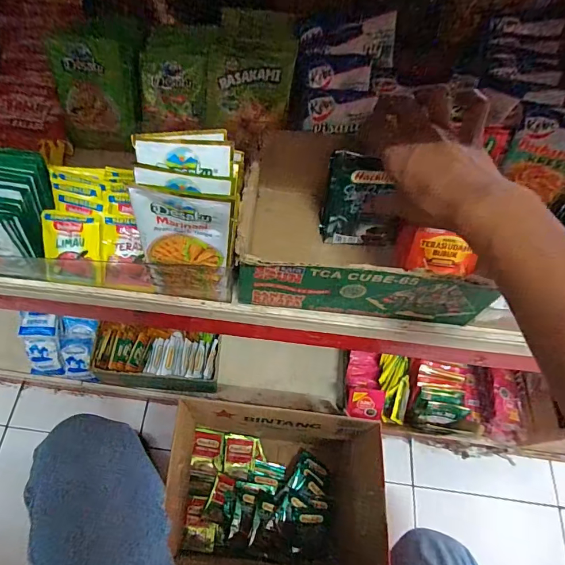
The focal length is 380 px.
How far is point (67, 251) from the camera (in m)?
0.431
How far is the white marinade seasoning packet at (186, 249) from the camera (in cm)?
36.4
